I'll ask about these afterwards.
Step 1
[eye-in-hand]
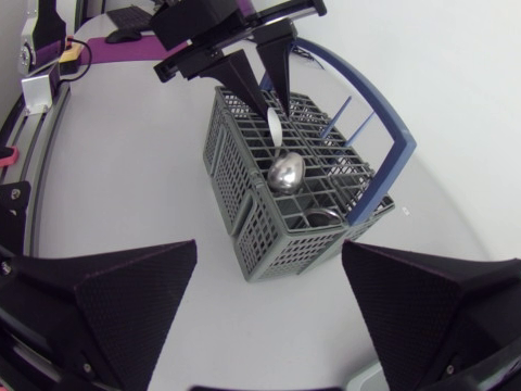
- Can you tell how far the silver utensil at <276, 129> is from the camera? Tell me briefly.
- Roughly 23.0cm.
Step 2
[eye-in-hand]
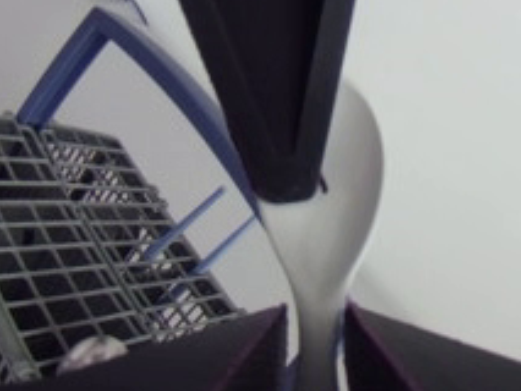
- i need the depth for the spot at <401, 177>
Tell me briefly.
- Depth: 78.4cm.
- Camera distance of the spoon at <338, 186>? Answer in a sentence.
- The spoon at <338, 186> sits about 10.9cm away.
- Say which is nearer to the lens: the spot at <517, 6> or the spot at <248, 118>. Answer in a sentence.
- The spot at <248, 118> is nearer.
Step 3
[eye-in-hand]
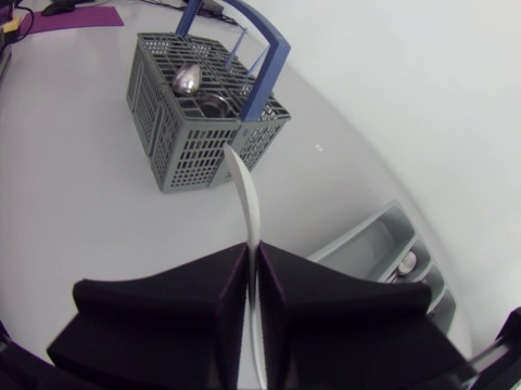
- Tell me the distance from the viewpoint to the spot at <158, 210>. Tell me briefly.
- Maybe 27.1cm.
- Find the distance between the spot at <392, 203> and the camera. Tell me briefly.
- Approximately 43.7cm.
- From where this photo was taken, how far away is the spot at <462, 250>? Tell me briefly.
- Somewhere near 55.8cm.
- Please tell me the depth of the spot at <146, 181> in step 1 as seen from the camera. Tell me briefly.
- Looks like 31.2cm.
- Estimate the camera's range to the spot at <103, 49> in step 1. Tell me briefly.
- 51.8cm from the camera.
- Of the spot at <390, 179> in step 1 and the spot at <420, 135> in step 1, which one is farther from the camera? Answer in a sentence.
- The more distant is the spot at <420, 135> in step 1.
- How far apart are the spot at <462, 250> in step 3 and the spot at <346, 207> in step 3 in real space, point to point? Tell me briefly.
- Around 49.9cm.
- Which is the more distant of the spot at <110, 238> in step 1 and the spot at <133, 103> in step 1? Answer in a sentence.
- The spot at <133, 103> in step 1 lies farther out.
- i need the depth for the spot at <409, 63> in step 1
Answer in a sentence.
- That's 60.1cm.
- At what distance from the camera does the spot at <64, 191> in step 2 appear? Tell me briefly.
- 29.4cm or so.
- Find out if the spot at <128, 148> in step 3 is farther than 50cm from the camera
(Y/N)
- N
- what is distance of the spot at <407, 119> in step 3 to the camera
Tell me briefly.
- 60.7cm from the camera.
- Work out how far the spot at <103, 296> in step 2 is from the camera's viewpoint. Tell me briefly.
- Approximately 25.6cm.
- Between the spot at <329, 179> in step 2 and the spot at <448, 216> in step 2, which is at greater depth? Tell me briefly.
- Probably the spot at <448, 216> in step 2.
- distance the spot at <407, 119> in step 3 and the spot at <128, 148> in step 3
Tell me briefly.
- Around 70.2cm, point to point.
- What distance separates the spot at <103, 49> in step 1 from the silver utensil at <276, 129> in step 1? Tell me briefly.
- Close to 66.1cm.
